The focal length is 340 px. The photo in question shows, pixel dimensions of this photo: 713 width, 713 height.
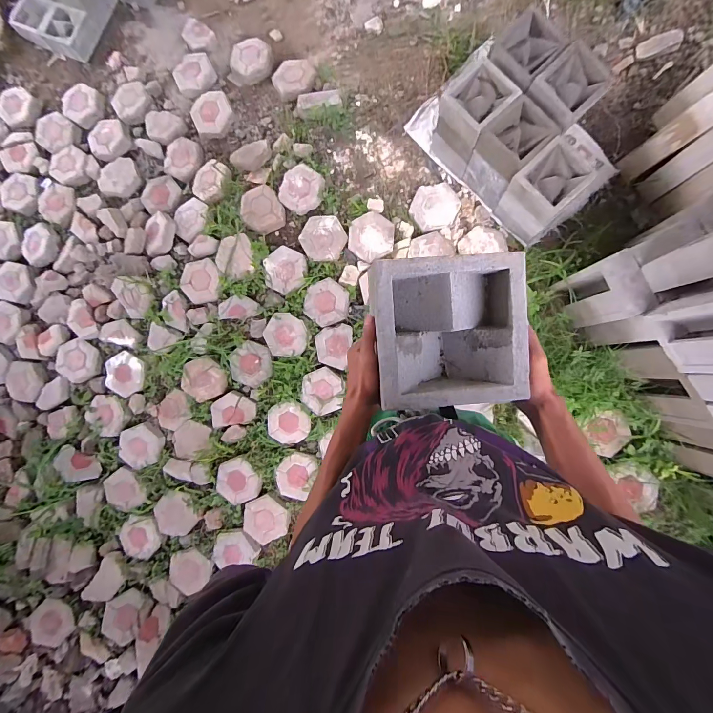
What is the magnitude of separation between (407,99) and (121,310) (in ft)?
5.278

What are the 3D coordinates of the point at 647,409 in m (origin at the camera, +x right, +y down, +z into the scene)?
(1.028, 0.187, 1.213)

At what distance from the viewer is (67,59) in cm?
174.0

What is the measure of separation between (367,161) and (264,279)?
2.281 ft

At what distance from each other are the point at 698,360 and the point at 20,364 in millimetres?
2615

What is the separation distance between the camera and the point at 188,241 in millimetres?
1576

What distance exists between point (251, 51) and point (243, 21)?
27.9 cm

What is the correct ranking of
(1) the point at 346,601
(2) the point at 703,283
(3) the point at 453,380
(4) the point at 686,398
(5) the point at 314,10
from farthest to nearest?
(5) the point at 314,10
(4) the point at 686,398
(2) the point at 703,283
(3) the point at 453,380
(1) the point at 346,601

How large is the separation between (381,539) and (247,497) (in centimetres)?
140.0

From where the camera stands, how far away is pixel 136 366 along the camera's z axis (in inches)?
61.53

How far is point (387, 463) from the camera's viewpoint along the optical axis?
15.39 inches

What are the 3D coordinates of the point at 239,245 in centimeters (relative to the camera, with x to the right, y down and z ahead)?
(-51.7, -48.6, 150.8)

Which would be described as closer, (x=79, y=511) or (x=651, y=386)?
(x=651, y=386)

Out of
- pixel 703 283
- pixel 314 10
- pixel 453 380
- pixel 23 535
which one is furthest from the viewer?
pixel 314 10

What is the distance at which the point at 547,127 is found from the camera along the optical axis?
1.188m

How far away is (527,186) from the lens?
1168 mm

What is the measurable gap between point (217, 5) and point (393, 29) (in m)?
0.944

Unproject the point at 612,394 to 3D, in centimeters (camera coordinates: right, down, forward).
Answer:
(92.5, 13.8, 123.9)

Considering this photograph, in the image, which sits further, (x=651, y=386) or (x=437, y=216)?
(x=437, y=216)

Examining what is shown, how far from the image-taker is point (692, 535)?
120.6 cm

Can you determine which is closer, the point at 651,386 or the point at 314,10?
the point at 651,386

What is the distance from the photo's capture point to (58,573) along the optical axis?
1441mm

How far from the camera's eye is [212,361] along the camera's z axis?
1515 millimetres
